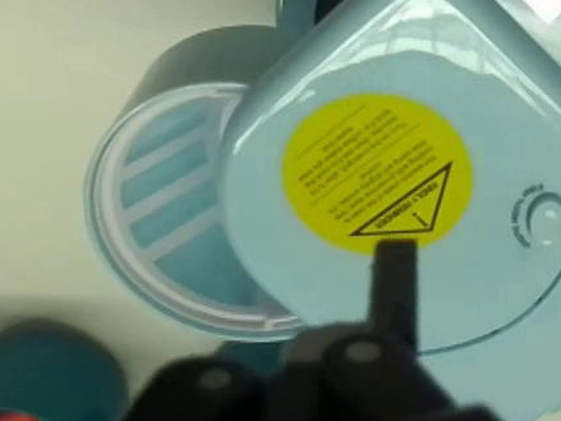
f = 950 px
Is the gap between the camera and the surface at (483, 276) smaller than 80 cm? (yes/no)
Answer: Yes
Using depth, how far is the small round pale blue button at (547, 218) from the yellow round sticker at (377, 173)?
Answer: Roughly 6.2 cm.
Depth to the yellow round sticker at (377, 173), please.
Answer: The camera is 32.3 cm from the yellow round sticker at (377, 173).
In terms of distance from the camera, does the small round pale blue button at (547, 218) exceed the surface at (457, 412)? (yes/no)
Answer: Yes
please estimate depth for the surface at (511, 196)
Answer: It's about 32.0 cm away.
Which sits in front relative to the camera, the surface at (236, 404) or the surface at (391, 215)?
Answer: The surface at (236, 404) is closer.
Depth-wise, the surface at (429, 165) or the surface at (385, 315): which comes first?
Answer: Going with the surface at (385, 315).
